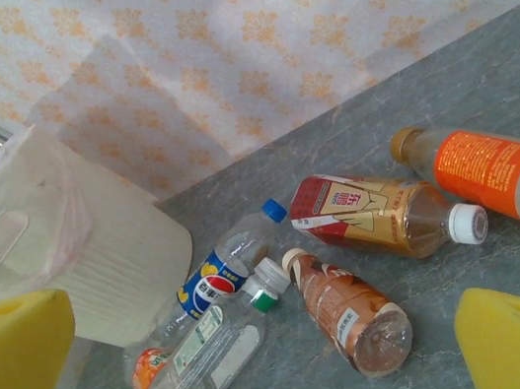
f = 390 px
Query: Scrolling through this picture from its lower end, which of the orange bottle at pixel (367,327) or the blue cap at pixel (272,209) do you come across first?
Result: the orange bottle
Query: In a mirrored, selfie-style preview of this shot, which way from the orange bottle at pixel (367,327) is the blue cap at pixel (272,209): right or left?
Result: right
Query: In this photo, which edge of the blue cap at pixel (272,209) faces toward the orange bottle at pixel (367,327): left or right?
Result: right
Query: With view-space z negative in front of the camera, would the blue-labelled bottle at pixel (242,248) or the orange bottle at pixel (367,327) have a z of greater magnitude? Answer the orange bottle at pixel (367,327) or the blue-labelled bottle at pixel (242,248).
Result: the blue-labelled bottle
